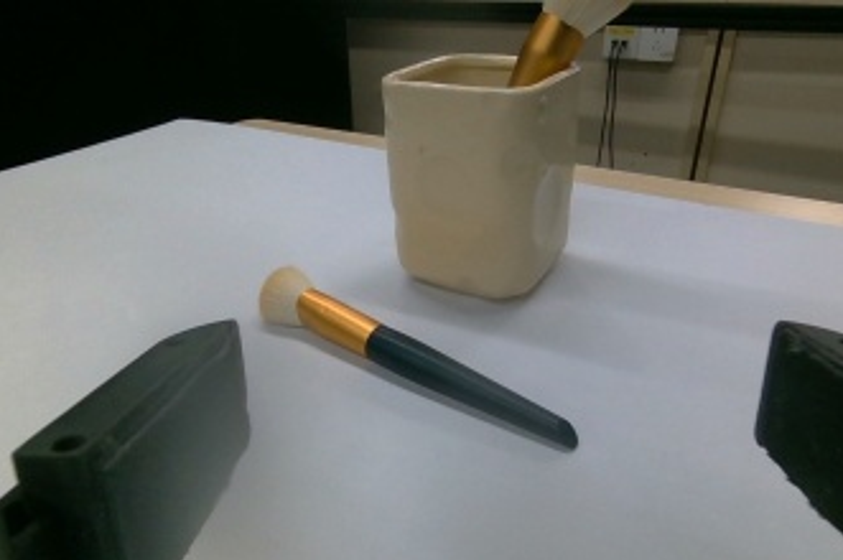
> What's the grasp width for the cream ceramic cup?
9.3 cm
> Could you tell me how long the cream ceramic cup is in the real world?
13.4 cm
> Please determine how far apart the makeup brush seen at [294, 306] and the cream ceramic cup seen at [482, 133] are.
12.0 cm
